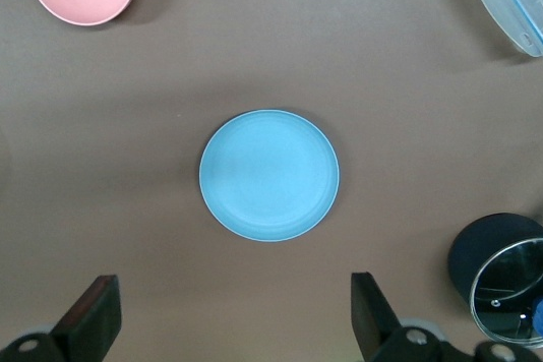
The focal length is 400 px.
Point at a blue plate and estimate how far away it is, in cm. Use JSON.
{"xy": [267, 169], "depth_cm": 58.3}
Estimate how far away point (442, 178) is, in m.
0.582
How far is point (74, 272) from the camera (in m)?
0.636
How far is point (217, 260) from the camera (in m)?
0.625
